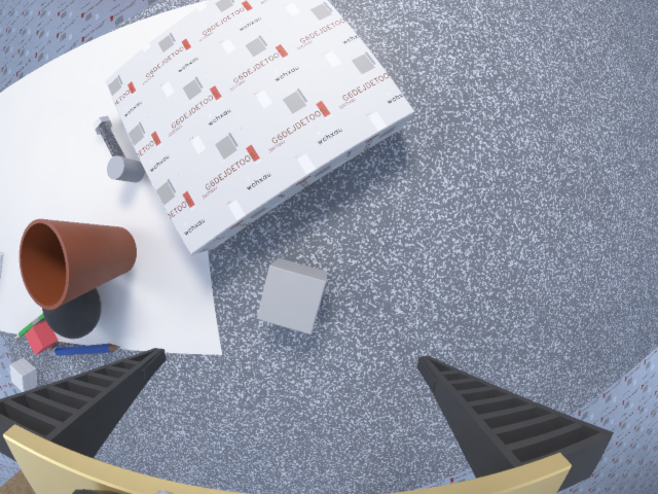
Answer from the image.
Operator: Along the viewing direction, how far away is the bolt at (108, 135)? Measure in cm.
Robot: Approximately 24.6 centimeters.
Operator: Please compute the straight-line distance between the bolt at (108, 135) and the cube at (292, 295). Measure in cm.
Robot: Approximately 23.8 centimeters.
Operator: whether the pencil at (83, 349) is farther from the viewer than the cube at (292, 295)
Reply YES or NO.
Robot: YES.
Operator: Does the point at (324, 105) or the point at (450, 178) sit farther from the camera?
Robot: The point at (450, 178).
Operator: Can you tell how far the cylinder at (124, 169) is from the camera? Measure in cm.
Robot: Approximately 23.0 centimeters.
